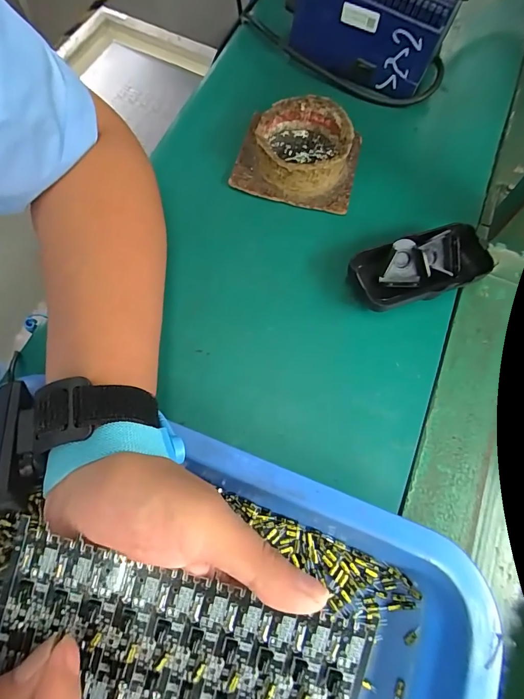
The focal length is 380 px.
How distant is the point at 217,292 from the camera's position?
32.6cm

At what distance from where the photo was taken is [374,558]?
24.7 centimetres

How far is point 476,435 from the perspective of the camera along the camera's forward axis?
281 mm

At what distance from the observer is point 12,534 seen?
0.806ft

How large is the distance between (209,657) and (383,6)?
19.44 inches

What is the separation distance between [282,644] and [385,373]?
0.623 feet

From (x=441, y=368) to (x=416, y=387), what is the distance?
26mm

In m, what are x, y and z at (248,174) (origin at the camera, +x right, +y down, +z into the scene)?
(-0.012, -0.162, 0.353)

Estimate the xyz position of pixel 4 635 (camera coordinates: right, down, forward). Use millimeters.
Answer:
(-117, 130, 173)

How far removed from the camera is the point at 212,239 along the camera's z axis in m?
0.35

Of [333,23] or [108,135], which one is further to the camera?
[333,23]

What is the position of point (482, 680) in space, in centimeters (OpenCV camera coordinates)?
(11.4, 17.1, 19.7)

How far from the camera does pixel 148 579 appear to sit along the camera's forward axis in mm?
172

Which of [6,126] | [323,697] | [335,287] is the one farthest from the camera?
[335,287]

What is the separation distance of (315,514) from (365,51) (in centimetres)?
42.3

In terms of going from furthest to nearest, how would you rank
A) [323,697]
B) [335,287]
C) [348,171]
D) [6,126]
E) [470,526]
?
[348,171] > [335,287] > [470,526] > [6,126] > [323,697]

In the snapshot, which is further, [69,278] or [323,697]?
[69,278]

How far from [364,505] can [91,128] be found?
29.8 cm

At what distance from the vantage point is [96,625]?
0.17 meters

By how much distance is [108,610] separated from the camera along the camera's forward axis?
17.2cm

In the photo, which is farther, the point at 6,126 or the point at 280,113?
the point at 280,113

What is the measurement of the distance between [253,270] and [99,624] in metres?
0.26

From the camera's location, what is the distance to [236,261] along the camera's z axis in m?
0.34
